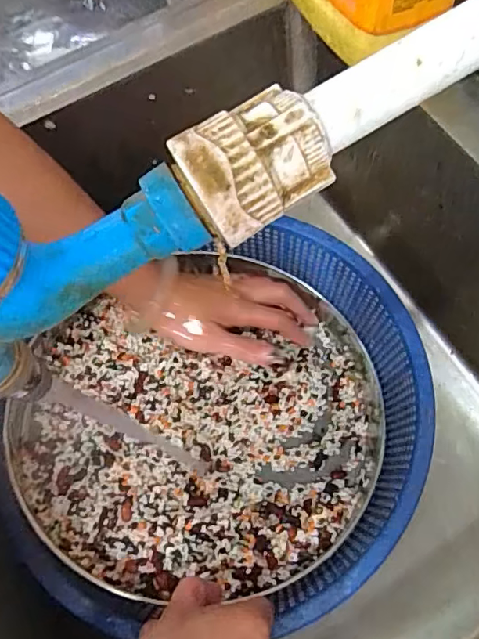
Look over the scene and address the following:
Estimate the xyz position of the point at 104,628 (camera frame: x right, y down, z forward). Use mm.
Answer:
(-89, 209, 361)

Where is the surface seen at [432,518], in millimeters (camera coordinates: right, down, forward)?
(185, 191, 476)

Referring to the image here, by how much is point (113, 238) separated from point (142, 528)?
0.289 metres

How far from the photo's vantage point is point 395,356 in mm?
430

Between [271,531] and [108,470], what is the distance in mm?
134

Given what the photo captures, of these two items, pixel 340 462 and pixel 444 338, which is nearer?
pixel 340 462

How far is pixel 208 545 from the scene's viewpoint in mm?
385

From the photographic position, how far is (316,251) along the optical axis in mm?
463

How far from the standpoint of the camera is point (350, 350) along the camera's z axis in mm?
506

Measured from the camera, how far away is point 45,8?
0.752 metres

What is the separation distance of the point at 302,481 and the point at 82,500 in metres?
0.175

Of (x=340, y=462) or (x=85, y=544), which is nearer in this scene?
(x=85, y=544)

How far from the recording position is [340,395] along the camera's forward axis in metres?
0.486

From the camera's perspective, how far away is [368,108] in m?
0.153

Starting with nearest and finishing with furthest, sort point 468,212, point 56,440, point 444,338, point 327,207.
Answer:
point 468,212
point 56,440
point 444,338
point 327,207

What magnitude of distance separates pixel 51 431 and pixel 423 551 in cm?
34.6

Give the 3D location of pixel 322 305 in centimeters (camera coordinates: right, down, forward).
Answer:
(8.1, -1.3, 49.3)

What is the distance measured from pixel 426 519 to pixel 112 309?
0.355 m

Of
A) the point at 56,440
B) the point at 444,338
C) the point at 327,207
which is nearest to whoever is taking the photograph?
the point at 56,440

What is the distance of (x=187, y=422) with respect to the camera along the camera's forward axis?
43.0cm

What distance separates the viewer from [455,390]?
507mm

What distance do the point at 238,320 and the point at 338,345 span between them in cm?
13.0
